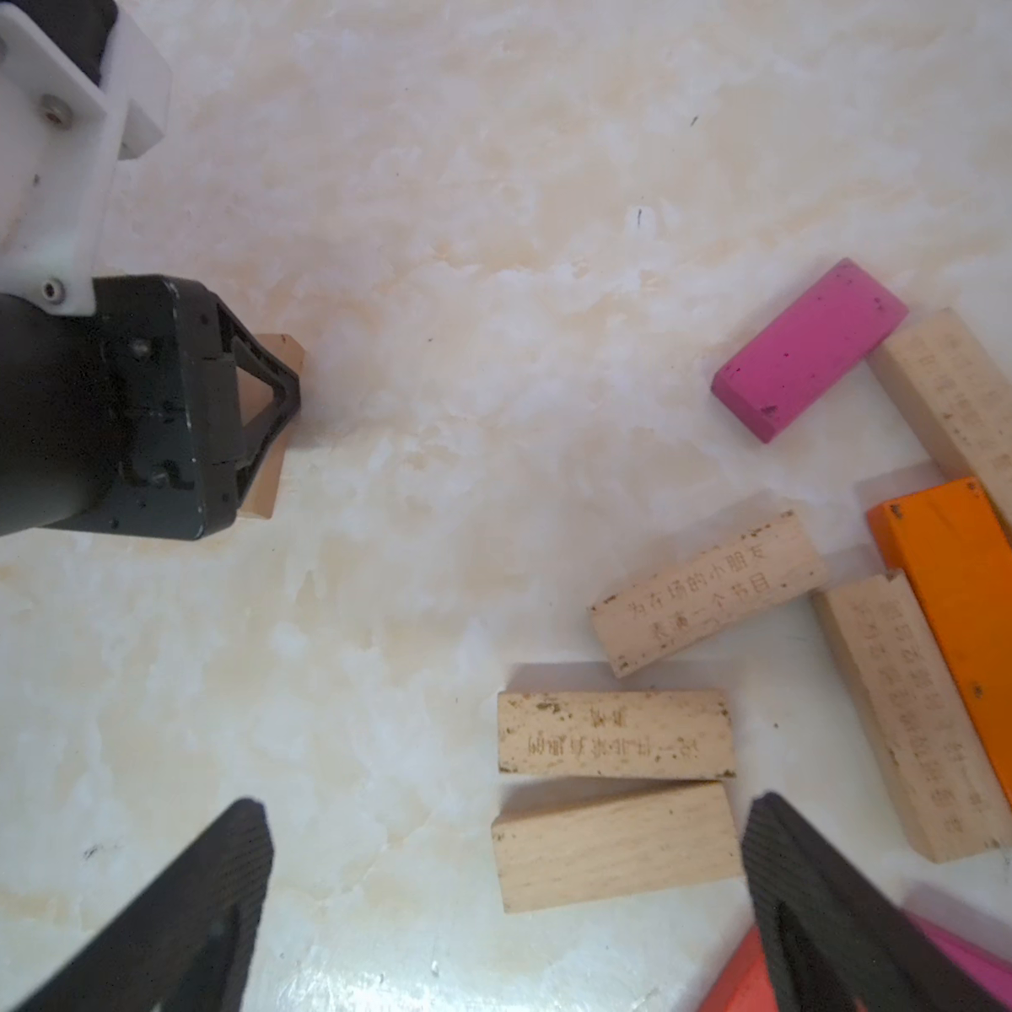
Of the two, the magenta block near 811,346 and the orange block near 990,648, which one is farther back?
The magenta block is more distant.
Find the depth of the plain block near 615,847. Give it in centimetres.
It's roughly 17.8 centimetres from the lens.
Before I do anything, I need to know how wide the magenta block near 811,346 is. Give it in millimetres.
30 millimetres
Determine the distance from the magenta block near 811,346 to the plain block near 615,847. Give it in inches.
About 6.7 inches.
